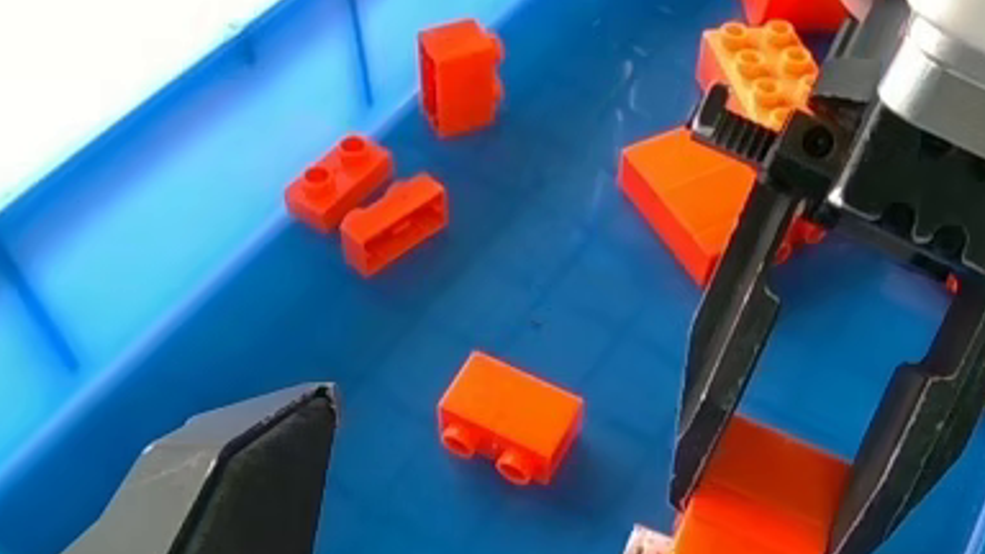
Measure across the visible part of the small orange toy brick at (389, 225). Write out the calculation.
True span: about 3.0 cm
Edges: (345, 253), (445, 191)
Span in pixels = sqrt((445 - 345)^2 + (253 - 191)^2) = 118 px
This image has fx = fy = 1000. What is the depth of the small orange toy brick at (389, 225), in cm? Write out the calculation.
Depth = focal length * true span / span in pixels = 1000 * 3.0 / 118 = 25.4 cm
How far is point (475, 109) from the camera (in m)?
0.282
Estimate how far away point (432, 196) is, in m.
0.255
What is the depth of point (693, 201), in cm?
26.0
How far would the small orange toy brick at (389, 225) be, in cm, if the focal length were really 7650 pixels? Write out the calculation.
Depth = focal length * true span / span in pixels = 7650 * 3.0 / 118 = 194.5 cm
